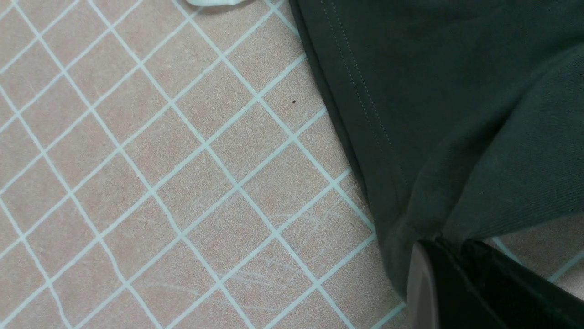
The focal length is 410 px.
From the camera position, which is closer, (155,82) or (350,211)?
(350,211)

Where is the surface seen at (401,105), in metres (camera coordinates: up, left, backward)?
(0.038, -0.064, -0.245)

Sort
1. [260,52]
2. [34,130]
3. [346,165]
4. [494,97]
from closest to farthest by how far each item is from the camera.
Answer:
[494,97] < [346,165] < [260,52] < [34,130]

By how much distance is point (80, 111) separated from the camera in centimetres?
29.8

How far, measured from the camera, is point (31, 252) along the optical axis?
11.34 inches

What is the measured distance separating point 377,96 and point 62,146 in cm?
22.3

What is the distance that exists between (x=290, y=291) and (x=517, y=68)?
0.181 m

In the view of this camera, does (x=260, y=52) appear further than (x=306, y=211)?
Yes

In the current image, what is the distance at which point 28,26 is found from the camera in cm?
31.9

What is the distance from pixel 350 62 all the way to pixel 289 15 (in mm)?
56

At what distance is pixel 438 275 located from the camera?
0.319 feet

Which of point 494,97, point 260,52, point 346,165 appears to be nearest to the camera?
point 494,97

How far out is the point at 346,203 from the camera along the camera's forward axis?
0.825ft

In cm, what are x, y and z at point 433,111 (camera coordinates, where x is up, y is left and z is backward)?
(3.4, -8.1, -23.9)

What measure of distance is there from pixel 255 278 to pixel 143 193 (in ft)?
0.316

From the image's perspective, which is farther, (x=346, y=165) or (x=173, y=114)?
(x=173, y=114)

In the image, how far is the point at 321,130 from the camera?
0.261 m

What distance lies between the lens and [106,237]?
279 millimetres

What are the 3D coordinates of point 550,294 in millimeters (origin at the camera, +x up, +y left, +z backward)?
(-27, -56, -90)

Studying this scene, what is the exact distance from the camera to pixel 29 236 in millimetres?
290

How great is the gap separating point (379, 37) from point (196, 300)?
0.200 meters

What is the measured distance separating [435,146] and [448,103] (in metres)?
0.027

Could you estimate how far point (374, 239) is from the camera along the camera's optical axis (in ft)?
0.803
